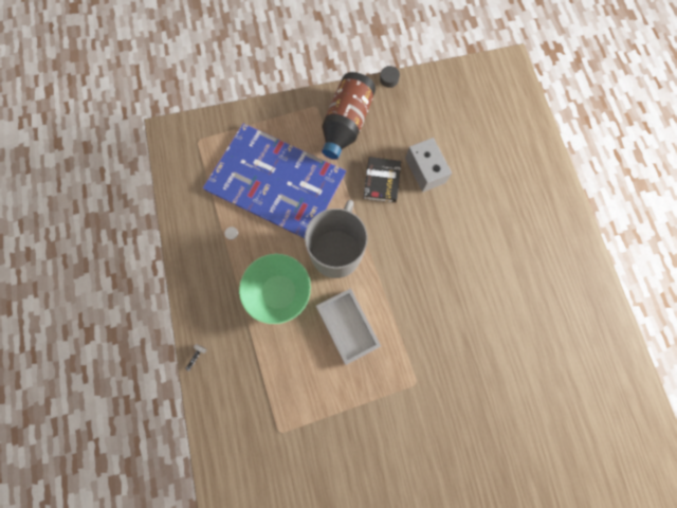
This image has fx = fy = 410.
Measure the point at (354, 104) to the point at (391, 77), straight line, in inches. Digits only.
4.6
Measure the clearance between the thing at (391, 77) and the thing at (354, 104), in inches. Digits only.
1.5
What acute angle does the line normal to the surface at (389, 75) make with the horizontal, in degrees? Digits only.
89
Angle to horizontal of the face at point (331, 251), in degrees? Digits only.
0
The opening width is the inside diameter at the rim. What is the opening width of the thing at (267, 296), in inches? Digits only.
4.0
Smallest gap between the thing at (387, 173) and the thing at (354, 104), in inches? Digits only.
1.3
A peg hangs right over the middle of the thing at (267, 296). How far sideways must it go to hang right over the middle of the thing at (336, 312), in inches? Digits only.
4.7
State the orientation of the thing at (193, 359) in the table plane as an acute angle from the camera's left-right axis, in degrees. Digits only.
61
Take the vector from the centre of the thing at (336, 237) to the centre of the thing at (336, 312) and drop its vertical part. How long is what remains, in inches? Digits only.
4.5
